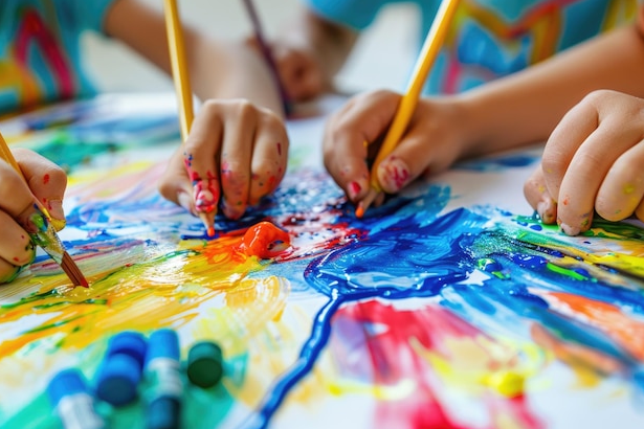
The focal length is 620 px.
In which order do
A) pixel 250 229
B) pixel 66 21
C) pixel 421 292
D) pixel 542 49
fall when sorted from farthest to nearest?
pixel 66 21
pixel 542 49
pixel 250 229
pixel 421 292

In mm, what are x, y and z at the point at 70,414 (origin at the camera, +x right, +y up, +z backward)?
(-114, -91, -278)

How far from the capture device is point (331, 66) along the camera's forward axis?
1.12 m

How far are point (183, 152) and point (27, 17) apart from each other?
0.68 metres

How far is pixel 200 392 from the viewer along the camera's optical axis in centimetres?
30

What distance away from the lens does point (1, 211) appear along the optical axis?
1.29 feet

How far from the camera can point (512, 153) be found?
2.16 feet

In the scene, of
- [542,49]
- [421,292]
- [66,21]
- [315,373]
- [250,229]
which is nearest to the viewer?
[315,373]

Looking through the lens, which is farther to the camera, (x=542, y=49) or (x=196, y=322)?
(x=542, y=49)

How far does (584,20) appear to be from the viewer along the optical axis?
80 centimetres

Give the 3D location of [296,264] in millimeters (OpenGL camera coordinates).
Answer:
(-18, -35, -433)

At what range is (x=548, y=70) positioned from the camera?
0.67m

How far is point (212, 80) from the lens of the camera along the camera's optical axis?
0.81 meters

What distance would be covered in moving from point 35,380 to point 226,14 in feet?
4.58

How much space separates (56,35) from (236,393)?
96 cm

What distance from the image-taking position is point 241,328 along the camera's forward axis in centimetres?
35

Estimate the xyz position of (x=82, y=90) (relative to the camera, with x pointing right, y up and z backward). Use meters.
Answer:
(-0.44, 0.23, -1.12)

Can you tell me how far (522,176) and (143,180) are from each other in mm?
390

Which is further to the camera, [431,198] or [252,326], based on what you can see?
[431,198]

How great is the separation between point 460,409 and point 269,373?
10 cm

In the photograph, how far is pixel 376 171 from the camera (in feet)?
1.79

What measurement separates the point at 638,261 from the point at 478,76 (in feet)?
1.75

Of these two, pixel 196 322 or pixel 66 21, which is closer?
pixel 196 322
